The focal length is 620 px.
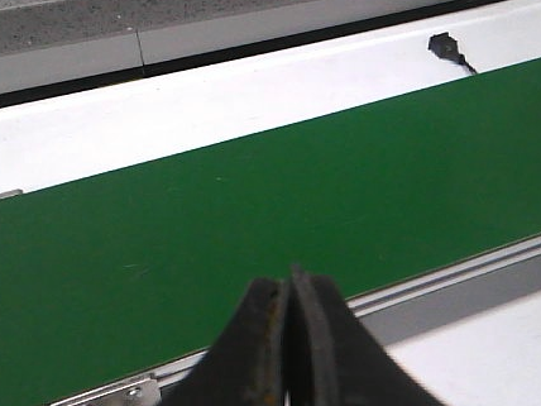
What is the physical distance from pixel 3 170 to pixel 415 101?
33.3 centimetres

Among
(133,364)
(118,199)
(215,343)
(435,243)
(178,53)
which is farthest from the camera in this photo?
(178,53)

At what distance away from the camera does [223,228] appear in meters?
0.38

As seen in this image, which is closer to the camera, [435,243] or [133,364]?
[133,364]

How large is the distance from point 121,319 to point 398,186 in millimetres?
188

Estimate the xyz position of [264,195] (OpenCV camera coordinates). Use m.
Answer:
(-0.004, -0.005, 0.398)

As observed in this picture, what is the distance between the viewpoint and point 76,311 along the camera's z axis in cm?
34.6

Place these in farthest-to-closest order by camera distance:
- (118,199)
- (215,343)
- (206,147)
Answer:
(206,147), (118,199), (215,343)

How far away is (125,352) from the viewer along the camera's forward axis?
329 mm

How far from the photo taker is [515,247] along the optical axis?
369 mm

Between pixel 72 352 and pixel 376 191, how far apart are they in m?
0.20

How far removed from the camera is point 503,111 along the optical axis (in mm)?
443

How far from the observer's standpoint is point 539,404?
0.38 metres

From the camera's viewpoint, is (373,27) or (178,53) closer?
(178,53)

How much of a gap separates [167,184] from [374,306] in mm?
154

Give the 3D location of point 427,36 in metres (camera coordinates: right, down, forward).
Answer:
(0.161, -0.171, 0.626)

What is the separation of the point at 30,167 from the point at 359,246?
0.962 feet

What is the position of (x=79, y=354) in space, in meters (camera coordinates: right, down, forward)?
(-0.099, 0.078, 0.330)

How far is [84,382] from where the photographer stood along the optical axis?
319mm

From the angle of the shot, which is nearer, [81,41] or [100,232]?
[100,232]

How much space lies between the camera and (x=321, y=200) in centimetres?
39.3

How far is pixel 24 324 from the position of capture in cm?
34.2

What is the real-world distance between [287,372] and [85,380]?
0.24 m
